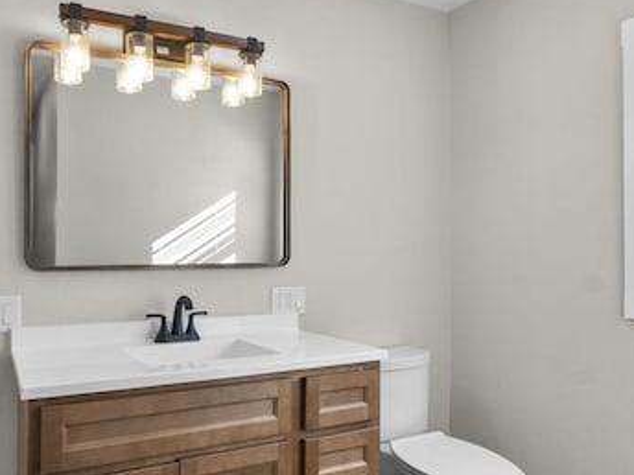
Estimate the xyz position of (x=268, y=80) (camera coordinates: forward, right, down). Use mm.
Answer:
(2351, -209, -645)

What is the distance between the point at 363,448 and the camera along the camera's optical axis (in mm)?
1917

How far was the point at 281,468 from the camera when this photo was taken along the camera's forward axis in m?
1.72

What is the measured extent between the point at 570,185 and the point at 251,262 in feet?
4.30

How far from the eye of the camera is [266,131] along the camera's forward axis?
2.35 m

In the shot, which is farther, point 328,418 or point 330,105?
point 330,105

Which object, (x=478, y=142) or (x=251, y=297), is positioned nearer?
(x=251, y=297)

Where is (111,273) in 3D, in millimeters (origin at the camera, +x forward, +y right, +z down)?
(1988, -746, 130)

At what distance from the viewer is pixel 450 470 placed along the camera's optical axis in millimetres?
2086

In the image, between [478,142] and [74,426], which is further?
[478,142]

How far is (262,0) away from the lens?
2.36 meters

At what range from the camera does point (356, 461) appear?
6.22ft

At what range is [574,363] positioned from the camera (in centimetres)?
241

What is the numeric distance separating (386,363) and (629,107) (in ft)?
4.27

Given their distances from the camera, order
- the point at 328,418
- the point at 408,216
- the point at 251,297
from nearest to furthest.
1. the point at 328,418
2. the point at 251,297
3. the point at 408,216

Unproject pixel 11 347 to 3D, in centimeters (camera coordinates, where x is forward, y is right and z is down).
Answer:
(177, -101, 36)

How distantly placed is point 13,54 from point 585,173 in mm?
2154

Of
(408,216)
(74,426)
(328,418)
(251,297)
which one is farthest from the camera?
(408,216)

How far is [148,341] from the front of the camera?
203 cm

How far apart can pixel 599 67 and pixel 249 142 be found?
1.36 meters

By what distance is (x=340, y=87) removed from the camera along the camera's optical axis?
259 centimetres

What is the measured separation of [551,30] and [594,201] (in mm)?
736

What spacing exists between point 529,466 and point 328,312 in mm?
1068
